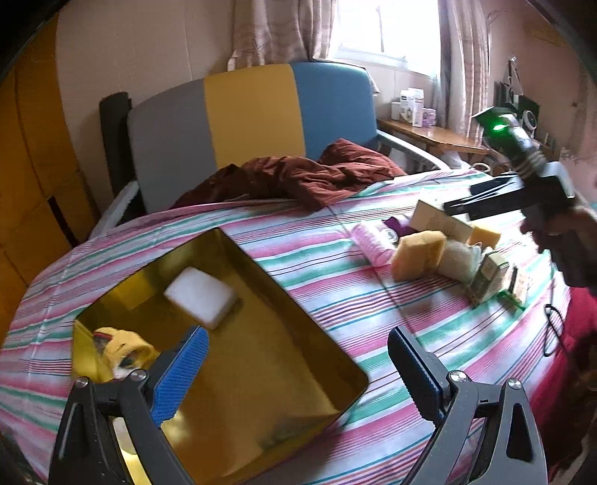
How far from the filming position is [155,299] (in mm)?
286

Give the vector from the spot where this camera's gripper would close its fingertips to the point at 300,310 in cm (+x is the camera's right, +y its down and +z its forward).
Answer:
(0.3, 1.0, 7.3)

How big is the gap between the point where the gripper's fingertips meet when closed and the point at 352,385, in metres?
0.11

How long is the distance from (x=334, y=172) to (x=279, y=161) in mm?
115

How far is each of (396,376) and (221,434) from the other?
0.18 m

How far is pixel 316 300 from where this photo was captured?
10.59 inches

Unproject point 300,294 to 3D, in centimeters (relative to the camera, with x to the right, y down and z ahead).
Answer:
(0.5, 4.0, 28.0)

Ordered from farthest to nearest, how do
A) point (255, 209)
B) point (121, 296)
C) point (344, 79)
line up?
1. point (344, 79)
2. point (255, 209)
3. point (121, 296)

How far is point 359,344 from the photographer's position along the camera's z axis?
0.22 meters

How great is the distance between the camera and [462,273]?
0.836 feet

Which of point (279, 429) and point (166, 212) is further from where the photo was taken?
point (166, 212)

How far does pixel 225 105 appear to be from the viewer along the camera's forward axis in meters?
0.73

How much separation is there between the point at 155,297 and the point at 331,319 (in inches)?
9.81

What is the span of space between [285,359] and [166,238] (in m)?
0.33

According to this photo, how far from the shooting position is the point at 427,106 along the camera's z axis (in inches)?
45.14

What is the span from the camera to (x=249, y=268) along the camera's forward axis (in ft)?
0.88

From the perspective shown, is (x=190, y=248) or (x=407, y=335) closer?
(x=407, y=335)

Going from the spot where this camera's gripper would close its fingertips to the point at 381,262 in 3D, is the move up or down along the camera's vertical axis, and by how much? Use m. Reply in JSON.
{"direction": "up", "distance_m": 0.034}

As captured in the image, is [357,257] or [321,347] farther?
[357,257]

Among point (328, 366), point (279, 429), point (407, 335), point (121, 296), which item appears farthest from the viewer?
point (121, 296)

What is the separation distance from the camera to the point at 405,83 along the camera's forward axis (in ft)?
3.38

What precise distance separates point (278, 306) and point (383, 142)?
99.8cm

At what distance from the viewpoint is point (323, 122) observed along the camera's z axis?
0.85 m

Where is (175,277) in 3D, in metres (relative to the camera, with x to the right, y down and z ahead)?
(-0.176, 0.023, 0.299)

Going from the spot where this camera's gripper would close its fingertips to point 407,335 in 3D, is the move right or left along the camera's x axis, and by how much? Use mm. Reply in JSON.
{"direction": "right", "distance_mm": 51}

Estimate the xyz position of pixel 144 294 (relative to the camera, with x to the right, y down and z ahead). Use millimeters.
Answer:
(-222, 49, 278)

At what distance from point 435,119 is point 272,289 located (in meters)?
1.65
